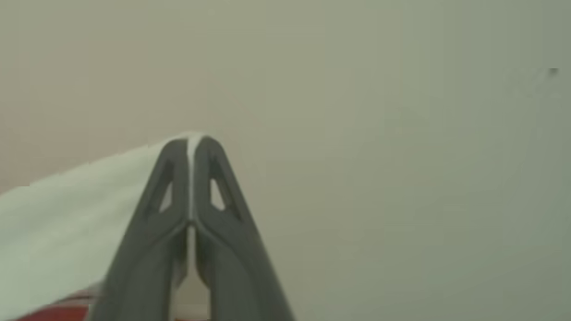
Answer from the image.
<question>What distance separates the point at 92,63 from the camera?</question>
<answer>~267 millimeters</answer>
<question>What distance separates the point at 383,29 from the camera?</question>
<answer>~281 millimeters</answer>
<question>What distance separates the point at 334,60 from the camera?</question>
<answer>~284 millimeters</answer>
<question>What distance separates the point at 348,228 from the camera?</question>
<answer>~333 millimeters</answer>
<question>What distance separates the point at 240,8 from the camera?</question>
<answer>~266 millimeters</answer>
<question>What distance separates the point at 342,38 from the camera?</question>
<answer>~280 millimeters</answer>
